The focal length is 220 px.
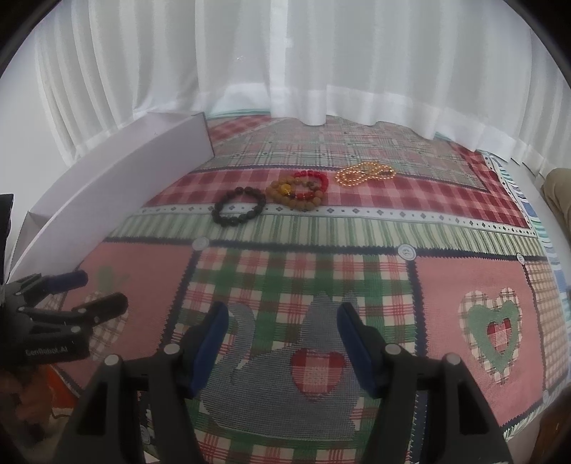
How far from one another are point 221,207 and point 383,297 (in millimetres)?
230

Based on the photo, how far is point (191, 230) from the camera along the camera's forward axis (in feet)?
0.891

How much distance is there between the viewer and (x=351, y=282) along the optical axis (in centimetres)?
20.7

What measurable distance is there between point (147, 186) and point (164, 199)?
4.1cm

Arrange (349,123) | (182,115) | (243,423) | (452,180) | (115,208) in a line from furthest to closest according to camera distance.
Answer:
(349,123) → (182,115) → (452,180) → (115,208) → (243,423)

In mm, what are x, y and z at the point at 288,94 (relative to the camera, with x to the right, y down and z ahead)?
(18, -369, 440)

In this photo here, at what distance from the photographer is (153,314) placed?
0.199 metres

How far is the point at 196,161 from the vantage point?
14.38 inches

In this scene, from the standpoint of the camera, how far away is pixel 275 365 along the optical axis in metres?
0.164

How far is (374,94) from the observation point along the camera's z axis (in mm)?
381

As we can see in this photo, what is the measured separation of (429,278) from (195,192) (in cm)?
34.6

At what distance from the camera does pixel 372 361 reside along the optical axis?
7.0 centimetres

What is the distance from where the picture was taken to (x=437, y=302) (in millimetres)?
179

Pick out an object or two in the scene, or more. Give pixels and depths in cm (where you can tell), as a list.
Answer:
- black bead bracelet (238, 207)
- brown wooden bead bracelet (293, 195)
- open white box (118, 178): 26.0 cm
- gold bead necklace (364, 174)
- red bead bracelet (324, 182)

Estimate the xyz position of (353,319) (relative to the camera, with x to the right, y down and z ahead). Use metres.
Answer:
(0.034, 0.035, 0.096)

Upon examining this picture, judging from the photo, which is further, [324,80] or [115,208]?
[324,80]

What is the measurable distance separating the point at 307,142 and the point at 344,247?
10.34 inches

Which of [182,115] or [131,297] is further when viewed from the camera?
[182,115]
